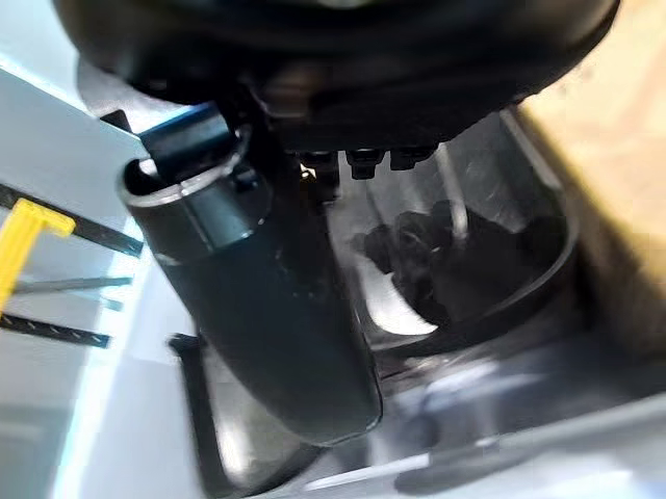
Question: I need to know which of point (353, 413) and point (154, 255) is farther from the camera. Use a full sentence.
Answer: Between point (353, 413) and point (154, 255), the more distant from the lens is point (353, 413).

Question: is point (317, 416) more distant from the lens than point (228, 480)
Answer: no

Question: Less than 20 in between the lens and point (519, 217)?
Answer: yes

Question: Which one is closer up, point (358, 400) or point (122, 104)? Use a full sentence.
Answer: Of point (358, 400) and point (122, 104), the camera is closer to point (122, 104).

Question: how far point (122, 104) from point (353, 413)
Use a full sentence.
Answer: Taking depth into account, point (122, 104) and point (353, 413) are 3.2 in apart.

